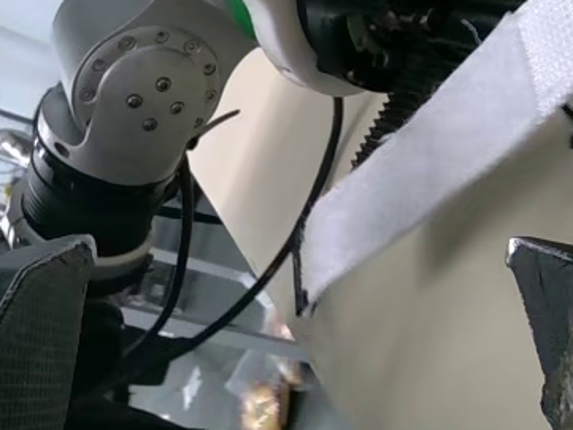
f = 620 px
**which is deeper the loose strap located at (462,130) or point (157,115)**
Point (157,115).

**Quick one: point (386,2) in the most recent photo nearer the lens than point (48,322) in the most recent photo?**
No.

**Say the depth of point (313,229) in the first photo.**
About 17.8 cm.

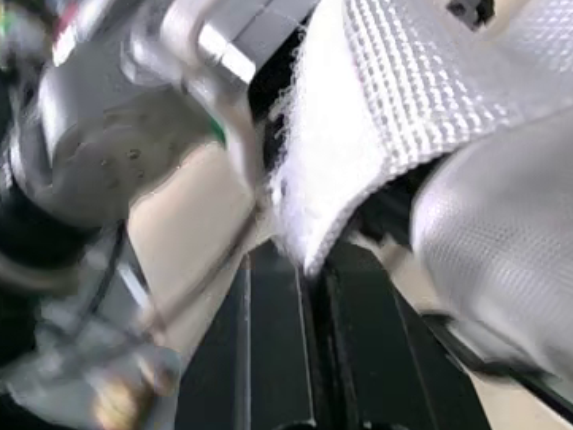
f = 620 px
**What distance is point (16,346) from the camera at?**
About 30.8 cm.

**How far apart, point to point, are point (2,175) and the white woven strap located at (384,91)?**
About 24.0 cm.

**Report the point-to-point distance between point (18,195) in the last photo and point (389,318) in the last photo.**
About 23.5 cm.

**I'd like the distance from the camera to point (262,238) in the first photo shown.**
About 36.1 cm.

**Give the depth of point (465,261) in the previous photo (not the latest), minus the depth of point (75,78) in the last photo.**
-4.2 cm.

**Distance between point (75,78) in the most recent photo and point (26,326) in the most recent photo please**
About 13.5 cm.

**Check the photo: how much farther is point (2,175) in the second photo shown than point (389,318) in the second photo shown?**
About 20.3 cm.

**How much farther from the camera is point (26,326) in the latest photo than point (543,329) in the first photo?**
21.2 cm.

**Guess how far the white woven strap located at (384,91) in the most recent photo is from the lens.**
About 7.8 cm.

